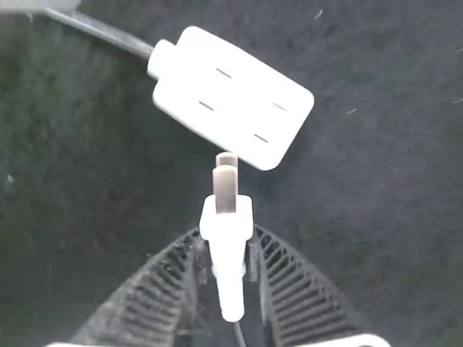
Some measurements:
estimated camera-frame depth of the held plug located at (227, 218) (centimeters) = 11.4
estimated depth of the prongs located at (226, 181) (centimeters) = 10.9
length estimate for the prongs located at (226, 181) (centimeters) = 1.9
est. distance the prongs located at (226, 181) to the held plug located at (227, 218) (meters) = 0.012
